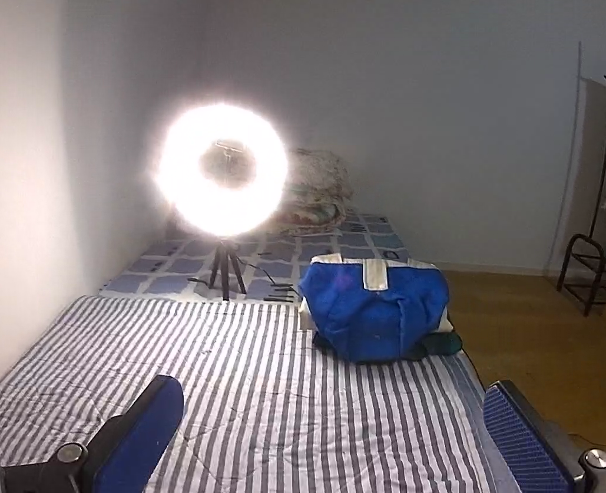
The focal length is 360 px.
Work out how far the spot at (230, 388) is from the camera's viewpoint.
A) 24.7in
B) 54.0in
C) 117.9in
A
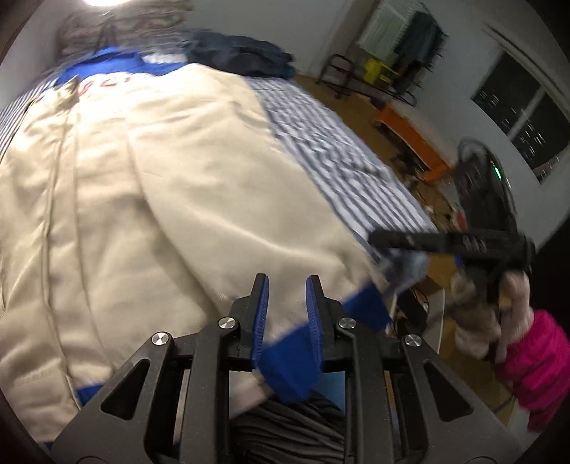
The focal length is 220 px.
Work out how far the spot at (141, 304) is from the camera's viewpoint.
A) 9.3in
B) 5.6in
B
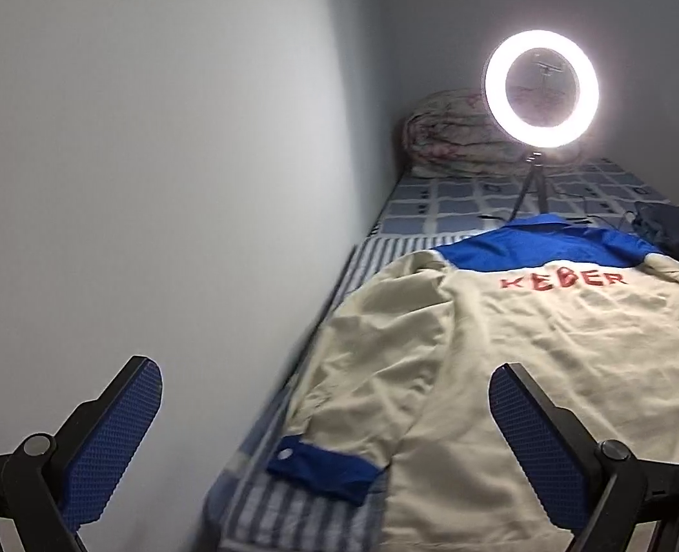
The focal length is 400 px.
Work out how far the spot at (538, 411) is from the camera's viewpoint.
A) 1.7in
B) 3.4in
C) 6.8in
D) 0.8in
B
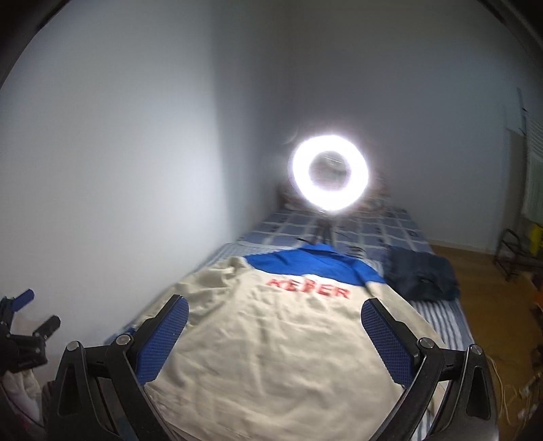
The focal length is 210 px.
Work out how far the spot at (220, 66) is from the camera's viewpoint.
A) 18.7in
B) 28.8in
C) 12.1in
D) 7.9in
B
